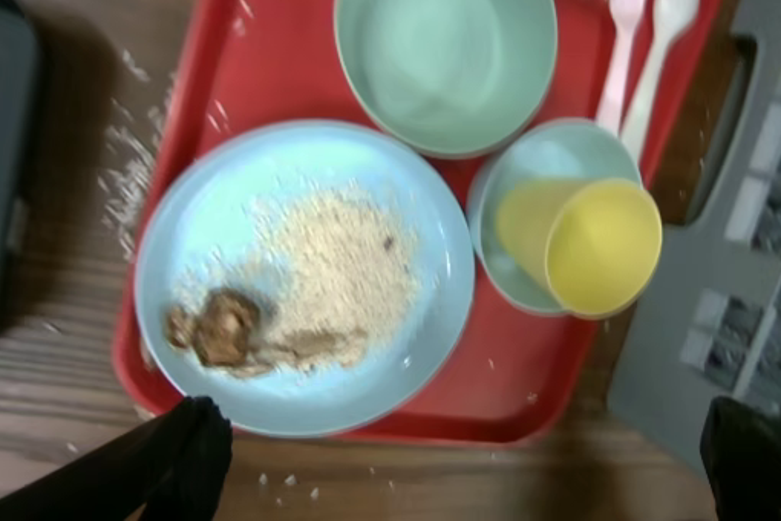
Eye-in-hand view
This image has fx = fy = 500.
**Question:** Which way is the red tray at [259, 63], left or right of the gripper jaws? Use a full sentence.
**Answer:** With respect to the fingers, the red tray at [259, 63] is located on the left.

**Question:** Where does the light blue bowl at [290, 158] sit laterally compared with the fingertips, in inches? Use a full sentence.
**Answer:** Compared with the fingertips, the light blue bowl at [290, 158] sits off to the side by 3.8 in left.

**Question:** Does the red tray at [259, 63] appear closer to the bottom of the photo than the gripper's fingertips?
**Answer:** No.

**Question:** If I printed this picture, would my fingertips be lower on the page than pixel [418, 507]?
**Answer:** No.

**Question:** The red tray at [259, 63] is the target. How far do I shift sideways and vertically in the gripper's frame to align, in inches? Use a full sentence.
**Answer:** In gripper coordinates, pointing the fingers straight at the red tray at [259, 63] calls for a shift of 4.3 in left and 1.7 in up.

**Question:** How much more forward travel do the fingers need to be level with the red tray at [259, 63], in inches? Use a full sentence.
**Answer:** The approach depth from the fingertips to the red tray at [259, 63] is about 8.1 in.

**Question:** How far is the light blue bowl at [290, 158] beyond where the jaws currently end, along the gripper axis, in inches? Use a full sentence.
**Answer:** The along-axis distance from the fingertips to the light blue bowl at [290, 158] works out to 7.7 in.

